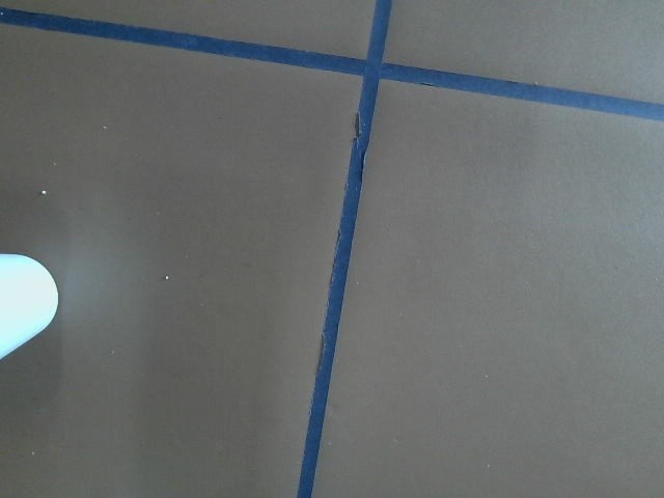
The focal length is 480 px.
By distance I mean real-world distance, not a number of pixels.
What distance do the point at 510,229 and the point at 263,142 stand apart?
0.174 m

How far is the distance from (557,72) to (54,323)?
1.236 ft

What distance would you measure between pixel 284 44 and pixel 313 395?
237 millimetres

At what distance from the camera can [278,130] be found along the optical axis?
316 mm

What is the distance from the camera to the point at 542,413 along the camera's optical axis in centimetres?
33.1

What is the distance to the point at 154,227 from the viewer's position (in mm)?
324

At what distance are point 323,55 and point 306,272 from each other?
0.142m

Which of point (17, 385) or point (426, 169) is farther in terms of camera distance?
point (17, 385)

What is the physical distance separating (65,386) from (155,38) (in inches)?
9.69

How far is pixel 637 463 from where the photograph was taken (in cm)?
33.3

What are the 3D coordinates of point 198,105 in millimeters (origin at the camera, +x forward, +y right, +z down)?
(315, -88, -93)

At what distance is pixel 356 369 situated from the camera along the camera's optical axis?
33.1 cm

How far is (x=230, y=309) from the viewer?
329mm

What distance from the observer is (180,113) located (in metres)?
0.316

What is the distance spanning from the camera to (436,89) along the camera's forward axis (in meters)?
0.311

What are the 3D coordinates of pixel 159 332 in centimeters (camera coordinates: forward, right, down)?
(33.2, -12.0, 5.9)

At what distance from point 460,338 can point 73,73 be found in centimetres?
31.3

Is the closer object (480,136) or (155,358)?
(480,136)

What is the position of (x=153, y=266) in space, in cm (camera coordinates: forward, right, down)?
(32.7, -12.3, 1.3)

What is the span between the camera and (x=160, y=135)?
318 millimetres
